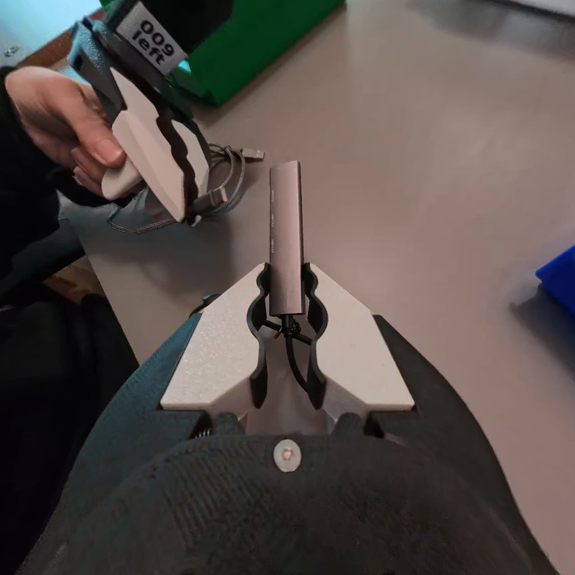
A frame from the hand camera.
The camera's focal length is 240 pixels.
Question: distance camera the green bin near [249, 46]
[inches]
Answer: 11.9

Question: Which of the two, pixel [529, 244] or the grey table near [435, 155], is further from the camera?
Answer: grey table near [435, 155]

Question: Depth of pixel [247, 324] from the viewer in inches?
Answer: 3.5

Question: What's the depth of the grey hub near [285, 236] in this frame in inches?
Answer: 6.0

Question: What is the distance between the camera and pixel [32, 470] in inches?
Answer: 8.1

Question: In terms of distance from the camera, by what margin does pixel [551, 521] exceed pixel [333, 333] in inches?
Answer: 1.9

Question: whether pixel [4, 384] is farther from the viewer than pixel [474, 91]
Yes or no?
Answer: No

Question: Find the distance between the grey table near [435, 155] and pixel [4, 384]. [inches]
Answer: 17.7

